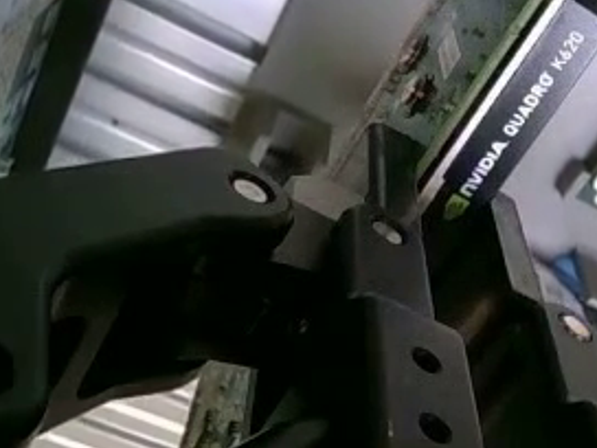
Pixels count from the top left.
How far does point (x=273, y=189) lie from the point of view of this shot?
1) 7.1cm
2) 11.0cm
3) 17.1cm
2)
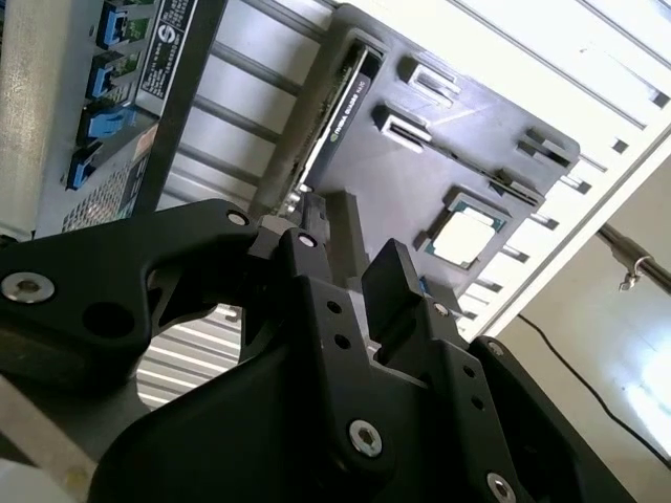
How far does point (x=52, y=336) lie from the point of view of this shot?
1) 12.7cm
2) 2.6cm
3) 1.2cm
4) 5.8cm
4)
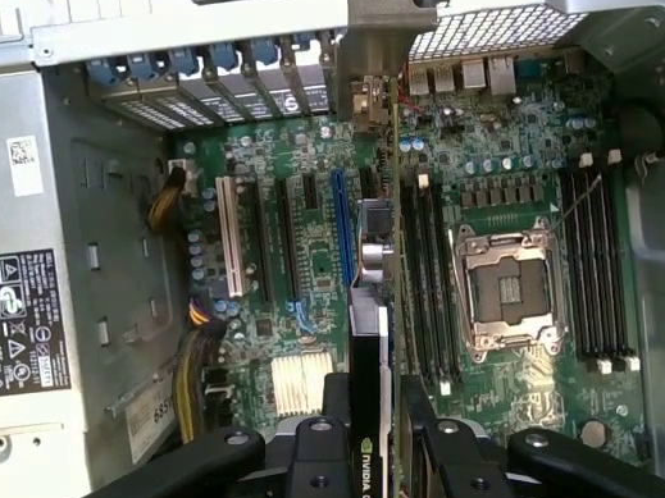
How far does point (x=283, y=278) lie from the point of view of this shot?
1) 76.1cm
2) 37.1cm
2)
